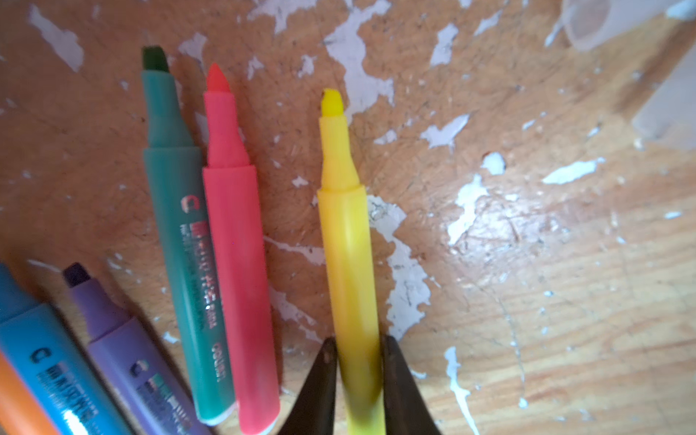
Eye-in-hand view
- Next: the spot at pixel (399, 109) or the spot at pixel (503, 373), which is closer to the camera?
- the spot at pixel (399, 109)
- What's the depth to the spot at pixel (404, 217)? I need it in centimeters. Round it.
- 8 centimeters
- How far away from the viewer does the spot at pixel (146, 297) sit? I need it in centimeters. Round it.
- 11 centimeters
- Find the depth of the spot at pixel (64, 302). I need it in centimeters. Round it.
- 11 centimeters
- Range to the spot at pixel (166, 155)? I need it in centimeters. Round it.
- 7 centimeters
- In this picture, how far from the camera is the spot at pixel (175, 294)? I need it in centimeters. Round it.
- 9 centimeters
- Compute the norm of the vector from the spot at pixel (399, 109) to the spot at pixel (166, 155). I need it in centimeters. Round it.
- 7 centimeters
